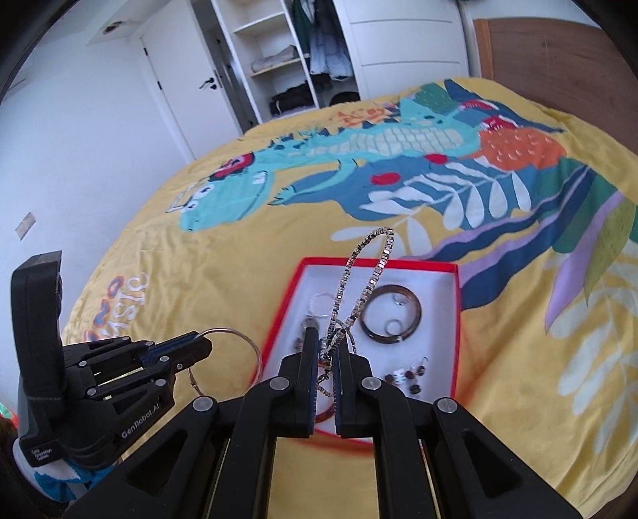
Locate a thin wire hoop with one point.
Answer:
[239, 343]

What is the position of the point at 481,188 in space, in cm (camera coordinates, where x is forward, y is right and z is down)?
(37.1, 29.1, -15.7)

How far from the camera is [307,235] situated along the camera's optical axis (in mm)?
414

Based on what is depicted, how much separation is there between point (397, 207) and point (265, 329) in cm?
28.5

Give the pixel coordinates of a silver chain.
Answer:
[365,272]

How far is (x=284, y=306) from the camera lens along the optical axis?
301 millimetres

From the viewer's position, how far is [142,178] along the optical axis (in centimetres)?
159.6

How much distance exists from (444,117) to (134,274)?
3.476ft

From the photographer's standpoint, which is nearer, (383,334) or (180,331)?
(383,334)

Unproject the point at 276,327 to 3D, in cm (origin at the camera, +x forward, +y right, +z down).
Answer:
(28.5, -5.8, 6.6)

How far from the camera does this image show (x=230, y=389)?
0.879 feet

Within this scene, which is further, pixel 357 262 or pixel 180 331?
pixel 180 331

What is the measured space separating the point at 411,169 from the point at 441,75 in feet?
4.048

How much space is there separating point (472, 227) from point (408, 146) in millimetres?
334

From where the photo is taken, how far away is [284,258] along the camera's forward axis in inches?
15.64

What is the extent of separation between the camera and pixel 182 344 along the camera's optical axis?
158 mm

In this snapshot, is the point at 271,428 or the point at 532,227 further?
the point at 532,227

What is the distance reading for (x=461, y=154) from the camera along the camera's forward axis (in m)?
0.464

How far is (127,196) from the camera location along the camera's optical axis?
1444 millimetres
